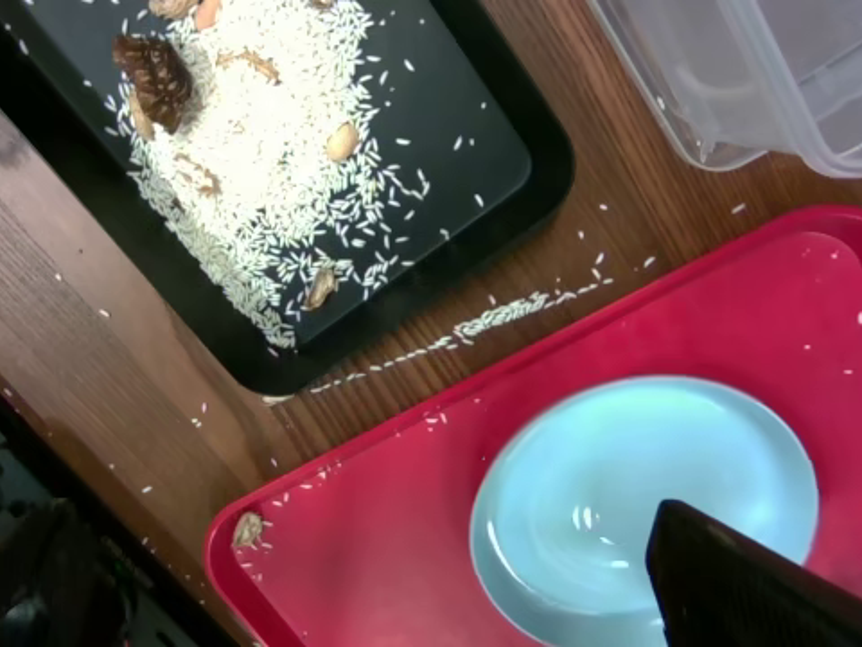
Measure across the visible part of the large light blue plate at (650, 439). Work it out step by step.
Physical size ≈ 18.8 cm
Opposite edges: (491, 595), (782, 421)
Apparent size = √((782 - 491)² + (595 - 421)²) = 339 px
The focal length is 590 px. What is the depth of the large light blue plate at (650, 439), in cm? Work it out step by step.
Distance from the camera = focal length · physical size / apparent size = 590 · 18.8 / 339 = 32.7 cm
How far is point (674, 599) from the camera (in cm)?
8.7
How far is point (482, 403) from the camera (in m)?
0.322
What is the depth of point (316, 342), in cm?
31.5
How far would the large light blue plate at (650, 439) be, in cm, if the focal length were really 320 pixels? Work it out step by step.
Distance from the camera = focal length · physical size / apparent size = 320 · 18.8 / 339 = 17.7 cm
